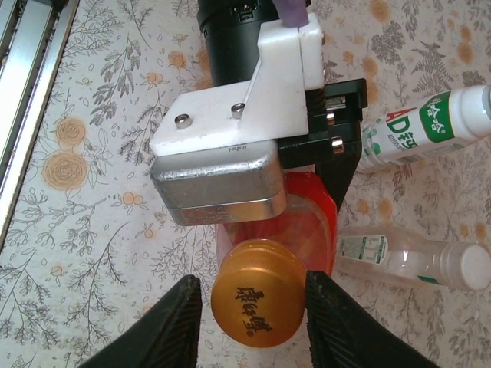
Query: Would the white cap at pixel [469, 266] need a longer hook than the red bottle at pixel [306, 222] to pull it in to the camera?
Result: Yes.
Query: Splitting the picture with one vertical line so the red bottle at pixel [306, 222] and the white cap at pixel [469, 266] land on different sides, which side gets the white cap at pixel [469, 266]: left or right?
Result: Right.
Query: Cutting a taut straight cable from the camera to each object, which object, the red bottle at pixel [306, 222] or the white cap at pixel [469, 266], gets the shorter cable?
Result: The red bottle.
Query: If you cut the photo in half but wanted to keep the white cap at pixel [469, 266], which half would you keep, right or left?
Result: Right.
